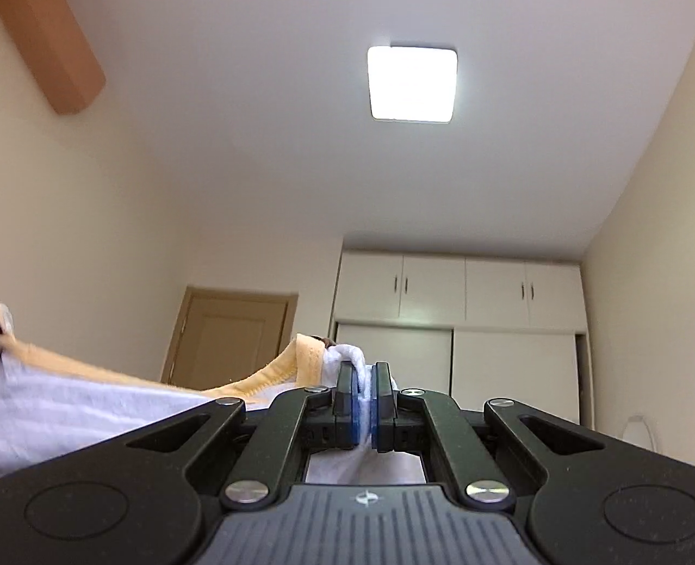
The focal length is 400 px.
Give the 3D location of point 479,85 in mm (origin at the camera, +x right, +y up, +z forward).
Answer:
(683, 1032, 1869)

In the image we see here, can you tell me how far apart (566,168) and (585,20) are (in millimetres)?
1032

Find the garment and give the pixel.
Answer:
[46,413]

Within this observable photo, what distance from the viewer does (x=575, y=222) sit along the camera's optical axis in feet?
8.573

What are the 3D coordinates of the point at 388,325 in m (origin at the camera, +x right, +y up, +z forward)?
(0.293, -0.312, 2.938)

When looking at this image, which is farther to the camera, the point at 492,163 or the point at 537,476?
the point at 492,163

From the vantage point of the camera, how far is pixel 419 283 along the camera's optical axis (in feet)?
9.976

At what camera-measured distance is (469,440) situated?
0.246ft

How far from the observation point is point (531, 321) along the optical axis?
9.144 ft

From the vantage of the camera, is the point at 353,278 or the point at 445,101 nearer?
the point at 445,101

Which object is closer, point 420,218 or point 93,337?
point 93,337

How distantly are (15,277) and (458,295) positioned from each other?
9.346ft

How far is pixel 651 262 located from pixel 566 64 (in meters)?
1.235

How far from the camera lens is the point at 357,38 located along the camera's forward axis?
173.3cm

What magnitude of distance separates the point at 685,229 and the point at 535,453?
2.301m

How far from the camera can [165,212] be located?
111.91 inches

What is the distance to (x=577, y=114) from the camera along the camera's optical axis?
1.867 metres

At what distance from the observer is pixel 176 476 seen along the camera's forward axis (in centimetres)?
6.0
